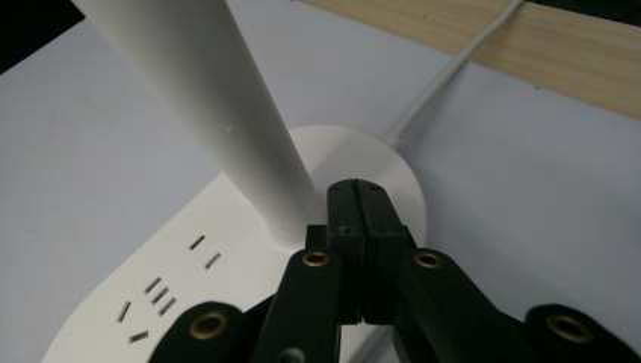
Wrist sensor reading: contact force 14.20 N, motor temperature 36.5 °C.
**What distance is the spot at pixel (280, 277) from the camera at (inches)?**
4.9 in

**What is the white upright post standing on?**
A white base with a rounded end

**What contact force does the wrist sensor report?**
14.20 N

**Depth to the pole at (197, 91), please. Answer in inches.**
2.6 in

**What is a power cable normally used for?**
Supplying electricity to a device

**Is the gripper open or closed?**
The gripper is closed.

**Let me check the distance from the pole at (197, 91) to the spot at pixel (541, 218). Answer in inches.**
5.8 in

